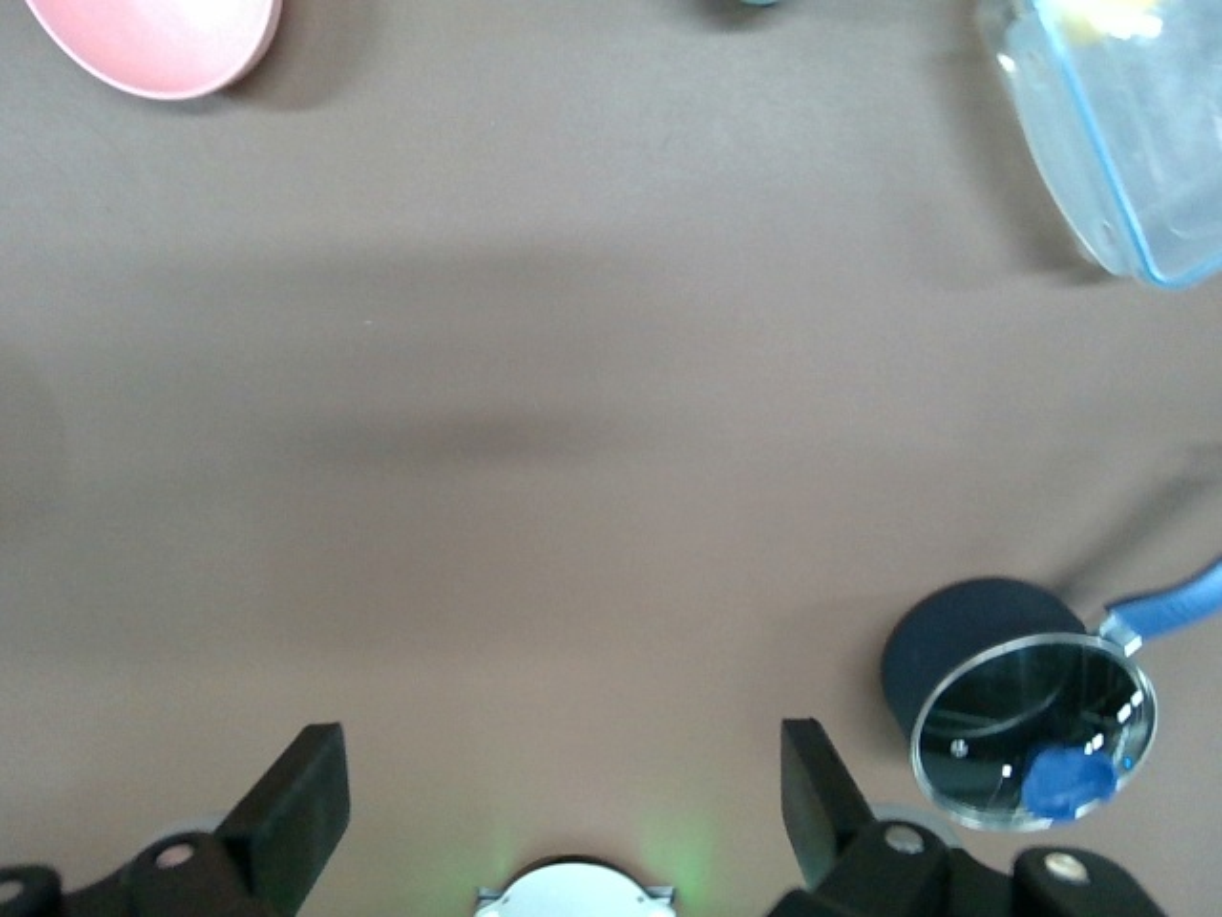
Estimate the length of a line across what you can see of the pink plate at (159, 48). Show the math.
Real size ≈ 10.9 cm
Opposite edges: (65, 49), (266, 49)
Size in pixels = 266 - 65 = 201 px
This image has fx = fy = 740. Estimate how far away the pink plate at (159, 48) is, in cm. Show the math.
Depth = focal length · real size / size in pixels = 740 · 10.9 / 201 = 40.1 cm
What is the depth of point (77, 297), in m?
0.506
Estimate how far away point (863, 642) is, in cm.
59.9
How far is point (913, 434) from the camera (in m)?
0.536
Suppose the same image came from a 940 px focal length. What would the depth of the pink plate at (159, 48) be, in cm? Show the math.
Depth = focal length · real size / size in pixels = 940 · 10.9 / 201 = 51.0 cm
